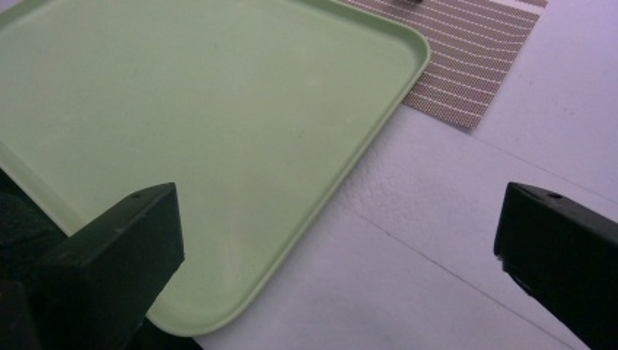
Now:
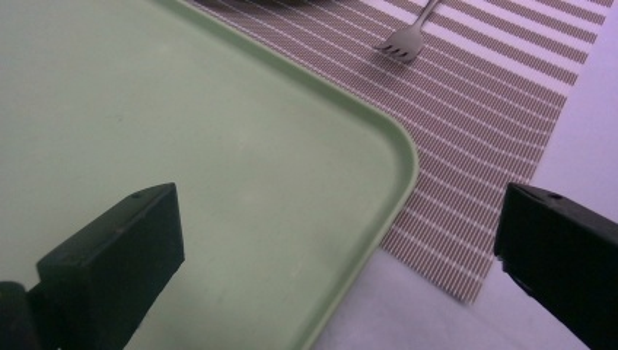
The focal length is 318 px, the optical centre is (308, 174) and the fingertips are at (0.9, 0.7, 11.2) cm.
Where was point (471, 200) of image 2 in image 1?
[470, 76]
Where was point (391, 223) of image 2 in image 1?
[409, 90]
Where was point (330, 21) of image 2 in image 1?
out of view
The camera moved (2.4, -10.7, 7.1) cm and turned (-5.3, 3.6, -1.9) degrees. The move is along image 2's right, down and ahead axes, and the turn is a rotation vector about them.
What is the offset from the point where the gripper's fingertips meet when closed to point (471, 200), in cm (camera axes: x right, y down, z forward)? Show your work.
Match in image 1: (470, 76)
Lens distortion: small
With the camera's turn undone = (470, 76) rotated by (5.3, -3.6, 1.9) degrees = (454, 51)
Disparity in y = 51 − 200 = -149 px
Pixels from centre = 51 − 174 = -123 px
Depth = (focal length × move down − pixels from centre × move ahead) / disparity = (318 × (-10.7) − (-123) × 7.1) / (-149) = (-3402.6 − (-873.3)) / (-149) = -2529.3 / (-149) = 17.0 cm
Right of the camera = (x − centre x) × depth / focal length = (471 − 308) × 17.0 / 318 = 8.7 cm
Down from the camera = (y − centre y) × depth / focal length = (200 − 174) × 17.0 / 318 = 1.4 cm
From the fingertips = (right, down, depth) − fingertips = (8.7, 1.4, 17.0) − (0.9, 0.7, 11.2) = (7.8, 0.7, 5.8) cm
Would the fingertips close on that exact spot? no
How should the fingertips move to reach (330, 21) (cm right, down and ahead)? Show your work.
Match in image 1: out of view, so can't triangulate
Estimated depth ≈ 22.8 cm
Right of the camera = (x − centre x) × depth / focal length = (330 − 308) × 22.8 / 318 = 1.6 cm
Down from the camera = (y − centre y) × depth / focal length = (21 − 174) × 22.8 / 318 = -11.0 cm
From the fingertips = (right, down, depth) − fingertips = (1.6, -11.0, 22.8) − (0.9, 0.7, 11.2) = (0.7, -11.7, 11.6) cm
Would the fingertips close on that exact spot? no
